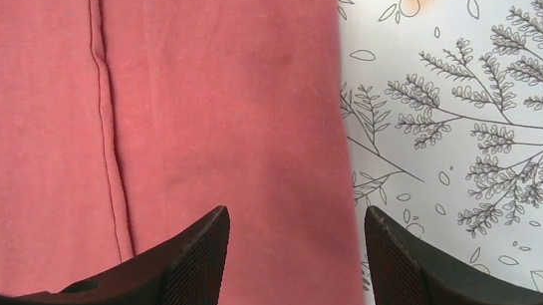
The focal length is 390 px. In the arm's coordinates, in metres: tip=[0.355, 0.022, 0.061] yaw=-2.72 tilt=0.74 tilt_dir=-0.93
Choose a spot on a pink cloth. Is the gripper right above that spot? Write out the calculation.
Pink cloth: pixel (217, 11)
Where the gripper would land: (315, 188)
Offset right in the image ≈ -0.049 m
Offset up in the image ≈ 0.087 m
Image right, in the arm's axes = (cos(yaw), sin(yaw)) = (cos(-2.72), sin(-2.72)) = (-0.912, -0.409)
Image up, in the arm's axes = (-sin(yaw), cos(yaw)) = (0.409, -0.912)
Move = offset right × image right + offset up × image up = -0.049 × (-0.912, -0.409) + 0.087 × (0.409, -0.912) = (0.080, -0.059) m
New position = tip + move = (0.355, 0.022) + (0.080, -0.059) = (0.435, -0.037) m
Length of the move = √(0.080² + (-0.059)²) = 0.099 m
Lined up (within 0.02 m)? 0.099 ≥ 0.02, so no
